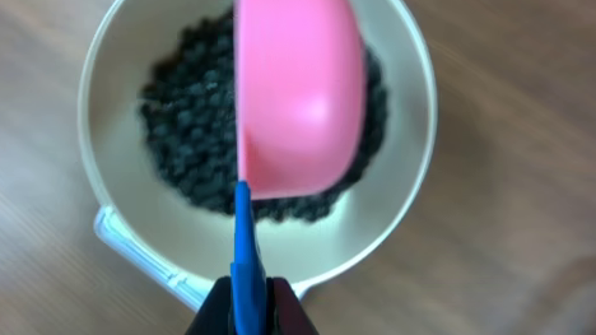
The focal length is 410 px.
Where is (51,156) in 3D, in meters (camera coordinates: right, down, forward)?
(-0.202, -0.009, 0.318)

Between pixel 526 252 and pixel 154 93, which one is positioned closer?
pixel 154 93

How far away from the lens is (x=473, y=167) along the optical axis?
0.277 meters

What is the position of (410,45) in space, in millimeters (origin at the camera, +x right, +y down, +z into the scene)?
(48, -52, 180)

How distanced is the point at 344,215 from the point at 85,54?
0.234 m

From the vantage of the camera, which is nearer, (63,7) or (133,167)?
(133,167)

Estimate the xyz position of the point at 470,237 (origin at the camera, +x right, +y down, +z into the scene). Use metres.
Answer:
(0.110, 0.045, 0.282)

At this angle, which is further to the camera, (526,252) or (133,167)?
(526,252)

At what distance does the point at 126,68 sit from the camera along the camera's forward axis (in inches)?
8.42

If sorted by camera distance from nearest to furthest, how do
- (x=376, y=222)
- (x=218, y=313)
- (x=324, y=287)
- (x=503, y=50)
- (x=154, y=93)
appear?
1. (x=218, y=313)
2. (x=376, y=222)
3. (x=154, y=93)
4. (x=503, y=50)
5. (x=324, y=287)

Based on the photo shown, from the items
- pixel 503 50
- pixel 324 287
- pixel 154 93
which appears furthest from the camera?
pixel 324 287

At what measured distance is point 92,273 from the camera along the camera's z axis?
1.064 feet

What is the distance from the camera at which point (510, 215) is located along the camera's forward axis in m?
0.278

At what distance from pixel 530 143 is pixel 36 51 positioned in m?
0.367

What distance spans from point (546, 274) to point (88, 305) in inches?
13.16

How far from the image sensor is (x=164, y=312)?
31.9 cm

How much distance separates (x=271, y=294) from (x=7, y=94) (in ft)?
1.134

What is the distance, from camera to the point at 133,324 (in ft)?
1.063

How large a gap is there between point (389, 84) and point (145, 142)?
140 mm

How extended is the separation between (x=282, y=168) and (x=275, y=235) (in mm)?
125

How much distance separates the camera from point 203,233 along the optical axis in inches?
9.10

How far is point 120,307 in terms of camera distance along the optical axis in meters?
0.324

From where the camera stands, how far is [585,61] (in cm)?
26.2
